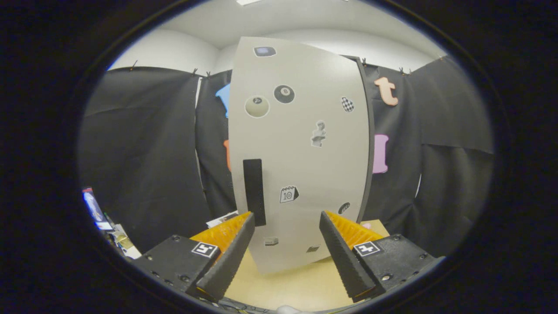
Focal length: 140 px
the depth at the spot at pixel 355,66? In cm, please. 30.2cm.
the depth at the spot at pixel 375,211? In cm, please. 86.9cm.
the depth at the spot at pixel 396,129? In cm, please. 74.7cm.
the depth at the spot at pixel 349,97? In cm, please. 30.9cm.
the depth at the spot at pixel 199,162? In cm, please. 100.7cm.
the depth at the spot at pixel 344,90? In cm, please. 30.0cm.
